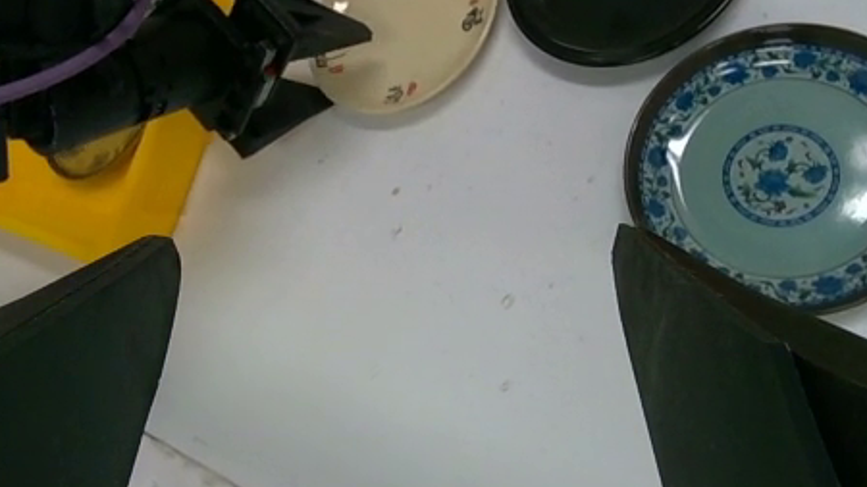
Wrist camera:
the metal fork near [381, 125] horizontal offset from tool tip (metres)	Not visible
